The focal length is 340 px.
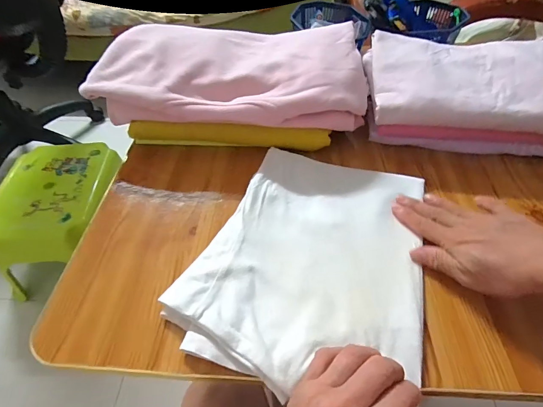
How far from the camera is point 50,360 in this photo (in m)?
0.28

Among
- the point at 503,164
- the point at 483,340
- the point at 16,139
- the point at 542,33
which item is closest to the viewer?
the point at 483,340

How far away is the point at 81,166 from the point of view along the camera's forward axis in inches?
34.50

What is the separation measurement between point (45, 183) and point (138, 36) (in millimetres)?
564

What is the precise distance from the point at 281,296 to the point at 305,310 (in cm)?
2.5

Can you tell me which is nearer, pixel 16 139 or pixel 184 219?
pixel 184 219

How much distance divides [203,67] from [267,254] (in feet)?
0.88

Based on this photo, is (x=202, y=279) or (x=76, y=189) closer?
(x=202, y=279)

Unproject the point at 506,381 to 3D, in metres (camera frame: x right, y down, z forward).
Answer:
(0.183, 0.138, 0.264)

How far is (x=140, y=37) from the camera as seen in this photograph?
0.46 metres

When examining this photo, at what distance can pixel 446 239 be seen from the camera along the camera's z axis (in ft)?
1.05

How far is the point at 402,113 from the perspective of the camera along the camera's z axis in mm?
407

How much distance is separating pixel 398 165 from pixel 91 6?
1390 mm

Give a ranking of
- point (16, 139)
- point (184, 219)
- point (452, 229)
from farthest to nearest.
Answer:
point (16, 139)
point (184, 219)
point (452, 229)

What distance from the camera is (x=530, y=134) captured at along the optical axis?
40.2 centimetres

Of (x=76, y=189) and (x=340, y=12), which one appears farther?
(x=76, y=189)

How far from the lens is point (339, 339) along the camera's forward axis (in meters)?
0.28

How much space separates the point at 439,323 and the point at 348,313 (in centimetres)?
7.9

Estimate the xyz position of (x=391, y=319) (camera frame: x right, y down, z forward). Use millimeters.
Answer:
(104, 100, 294)

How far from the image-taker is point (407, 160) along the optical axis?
0.45m

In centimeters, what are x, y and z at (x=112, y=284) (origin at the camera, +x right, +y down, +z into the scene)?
(-15.5, 7.9, 33.0)

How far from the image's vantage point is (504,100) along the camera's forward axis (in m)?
0.40

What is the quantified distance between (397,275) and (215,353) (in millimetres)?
180
